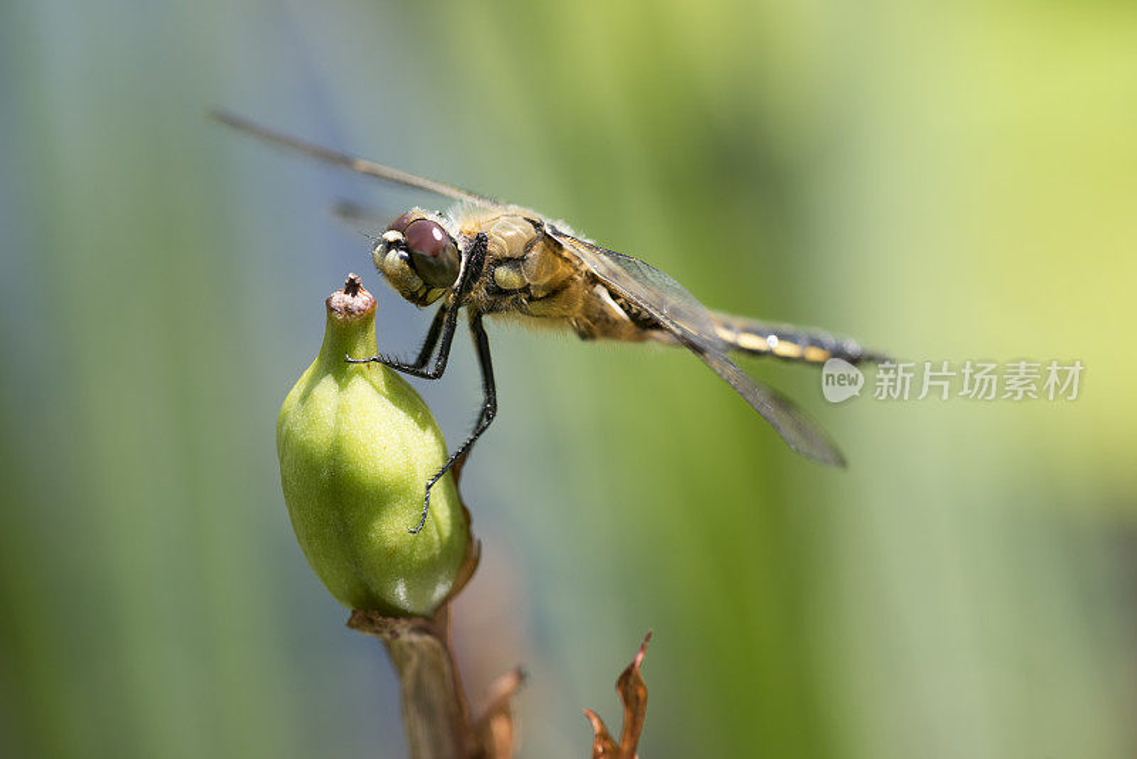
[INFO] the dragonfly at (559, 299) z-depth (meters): 0.14
